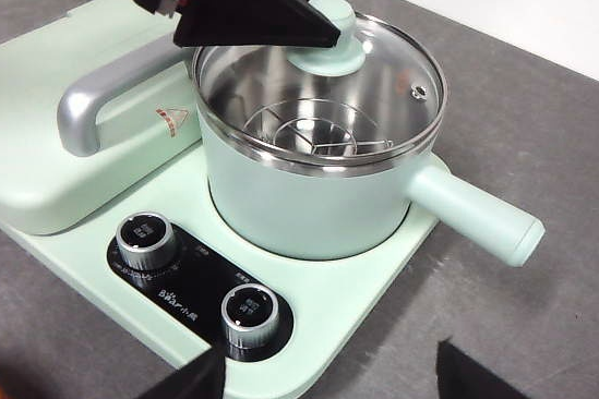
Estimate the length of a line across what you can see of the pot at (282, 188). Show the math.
Real size ~ 15.5 cm
Opposite edges: (365, 249), (372, 17)
Size in the image = sqrt((372 - 365)**2 + (249 - 17)**2) = 232 px
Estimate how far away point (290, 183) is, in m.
0.278
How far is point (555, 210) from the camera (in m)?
0.466
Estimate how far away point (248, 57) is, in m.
0.314
